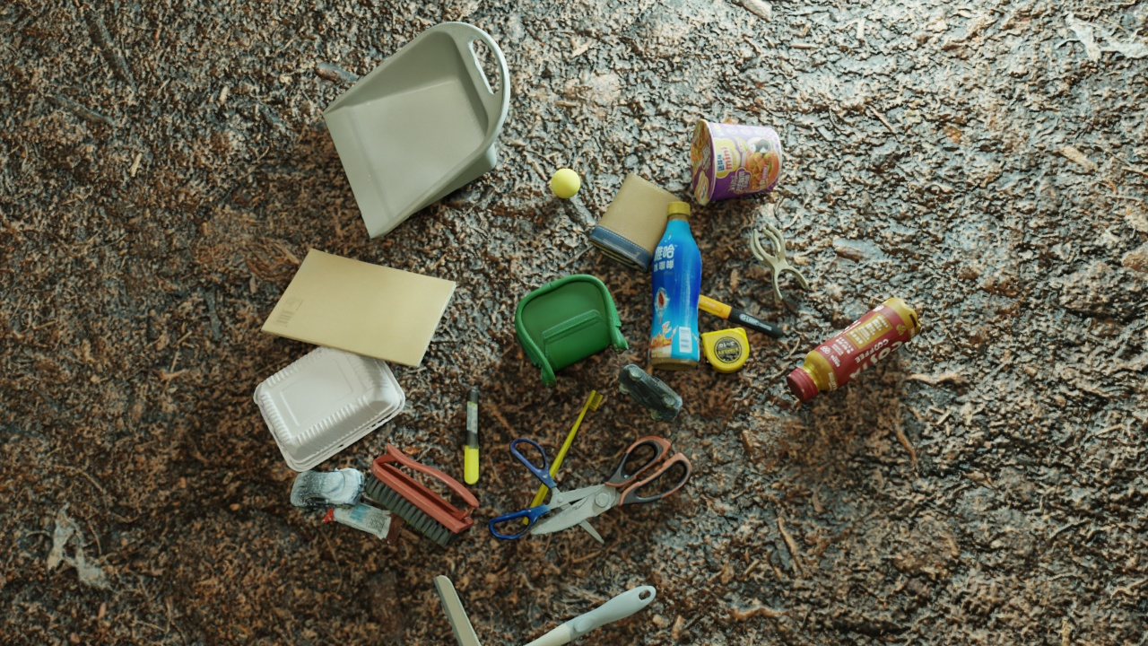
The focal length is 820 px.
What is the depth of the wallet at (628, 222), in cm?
111.2
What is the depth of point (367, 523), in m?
1.020
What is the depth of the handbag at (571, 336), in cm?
106.0
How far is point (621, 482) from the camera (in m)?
1.011
